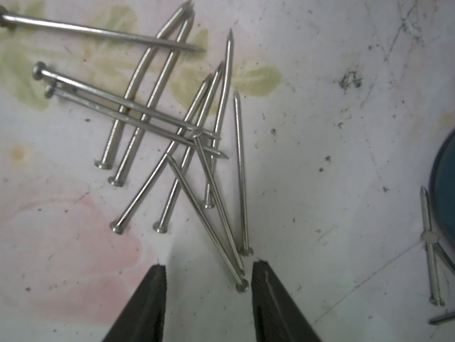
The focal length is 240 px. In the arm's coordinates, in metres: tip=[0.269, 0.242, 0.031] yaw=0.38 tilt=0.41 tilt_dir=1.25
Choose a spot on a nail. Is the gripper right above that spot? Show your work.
Nail: pixel (242, 283)
Where the gripper would land: (197, 246)
Offset right in the picture ≈ 0.024 m
Offset up in the picture ≈ -0.021 m
Picture right, in the arm's axes = (cos(yaw), sin(yaw)) = (cos(0.38), sin(0.38)) = (0.929, 0.371)
Picture up, in the arm's axes = (-sin(yaw), cos(yaw)) = (-0.371, 0.929)
Move = offset right · picture right + offset up · picture up = 0.024 · (0.929, 0.371) + (-0.021) · (-0.371, 0.929) = (0.030, -0.011) m
New position = tip + move = (0.269, 0.242) + (0.030, -0.011) = (0.299, 0.231) m
Distance to move = √(0.030² + (-0.011)²) = 0.032 m
Lined up (within 0.02 m)? 0.032 ≥ 0.02, so no
